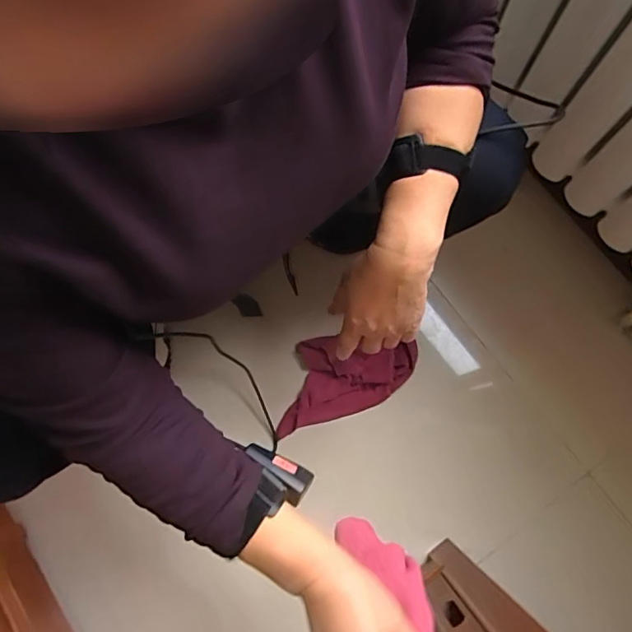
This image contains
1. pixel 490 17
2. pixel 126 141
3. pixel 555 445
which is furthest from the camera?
pixel 555 445

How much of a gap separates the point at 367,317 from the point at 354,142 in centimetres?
18.6

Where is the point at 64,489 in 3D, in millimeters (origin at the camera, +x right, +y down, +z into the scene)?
(-421, 290, 816)

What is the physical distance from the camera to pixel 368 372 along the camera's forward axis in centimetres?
75.5

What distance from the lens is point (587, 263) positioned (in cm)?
81.7

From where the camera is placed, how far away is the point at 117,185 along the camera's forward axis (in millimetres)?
234

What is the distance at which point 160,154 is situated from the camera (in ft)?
0.801

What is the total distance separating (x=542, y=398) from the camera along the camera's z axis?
0.790 m

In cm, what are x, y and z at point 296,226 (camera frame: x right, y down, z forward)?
(-1.4, -6.3, 34.4)

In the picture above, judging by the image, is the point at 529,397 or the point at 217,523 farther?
the point at 529,397

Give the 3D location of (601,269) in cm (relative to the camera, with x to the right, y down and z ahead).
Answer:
(47.8, -7.8, 81.3)

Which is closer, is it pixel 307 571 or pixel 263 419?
pixel 307 571

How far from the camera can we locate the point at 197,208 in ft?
0.902

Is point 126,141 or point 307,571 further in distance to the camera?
point 307,571

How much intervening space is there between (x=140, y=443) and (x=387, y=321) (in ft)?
0.779

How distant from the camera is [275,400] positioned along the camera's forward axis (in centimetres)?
76.6

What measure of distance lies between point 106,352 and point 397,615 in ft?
1.017

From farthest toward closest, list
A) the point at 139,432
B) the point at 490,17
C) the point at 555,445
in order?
the point at 555,445, the point at 490,17, the point at 139,432

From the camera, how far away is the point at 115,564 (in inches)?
32.09

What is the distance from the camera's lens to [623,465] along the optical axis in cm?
75.2

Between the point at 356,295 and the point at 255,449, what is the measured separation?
17.7 centimetres

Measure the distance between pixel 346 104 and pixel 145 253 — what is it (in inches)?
5.73

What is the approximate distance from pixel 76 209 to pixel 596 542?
0.831 meters
